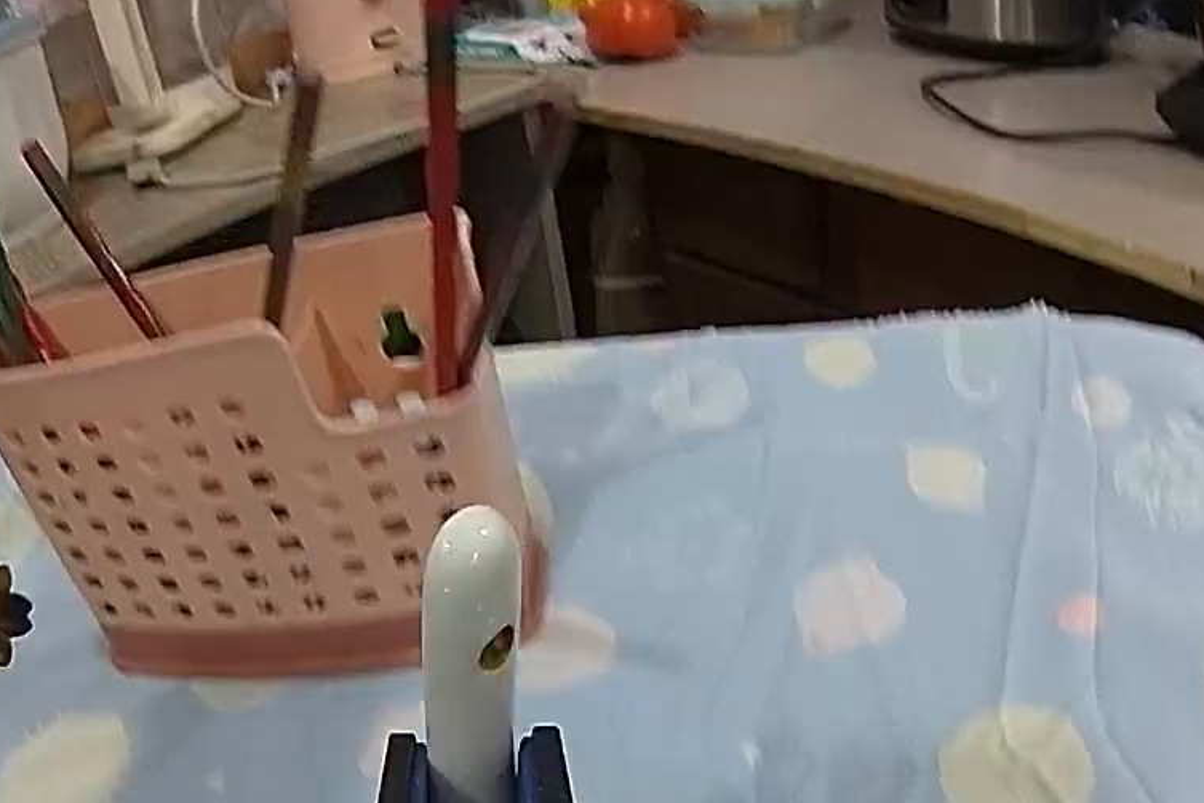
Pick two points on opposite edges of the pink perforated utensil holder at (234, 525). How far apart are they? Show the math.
True span ≈ 16.0 cm
Edges: (200, 261), (306, 674)
Span in the image = sqrt((306 - 200)^2 + (674 - 261)^2) = 426 px
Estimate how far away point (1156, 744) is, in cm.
25.4
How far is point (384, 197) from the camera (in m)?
0.92
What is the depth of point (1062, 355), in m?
0.40
